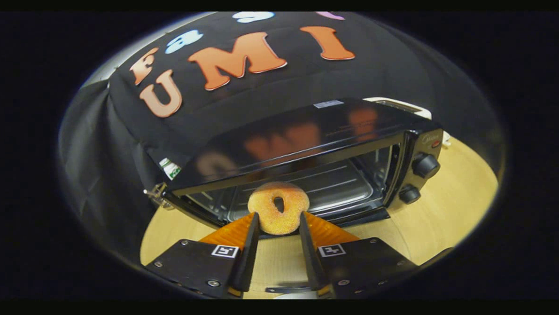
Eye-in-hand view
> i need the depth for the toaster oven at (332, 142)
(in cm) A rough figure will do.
Roughly 14 centimeters.
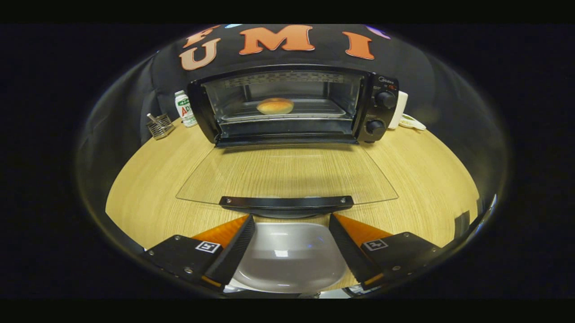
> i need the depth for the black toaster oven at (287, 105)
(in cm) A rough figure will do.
Roughly 25 centimeters.
